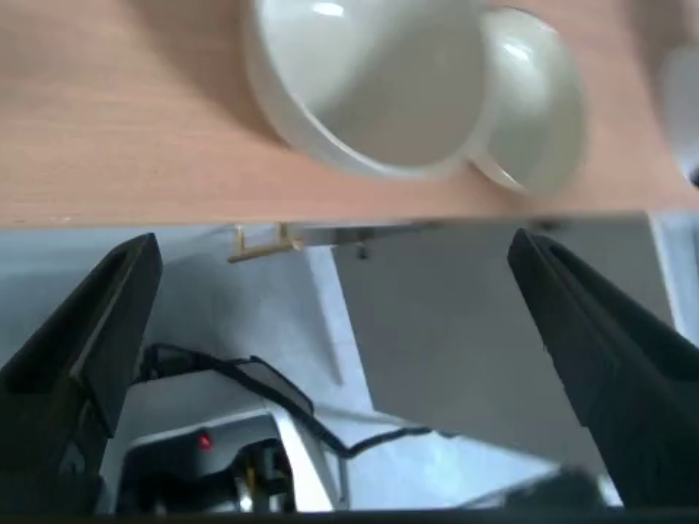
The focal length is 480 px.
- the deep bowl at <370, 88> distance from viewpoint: 0.289 metres
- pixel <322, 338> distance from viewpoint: 1.170 metres
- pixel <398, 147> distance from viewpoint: 0.261 metres
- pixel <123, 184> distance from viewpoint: 0.202 metres
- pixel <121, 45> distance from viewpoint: 0.209 metres
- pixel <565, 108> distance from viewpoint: 0.418 metres
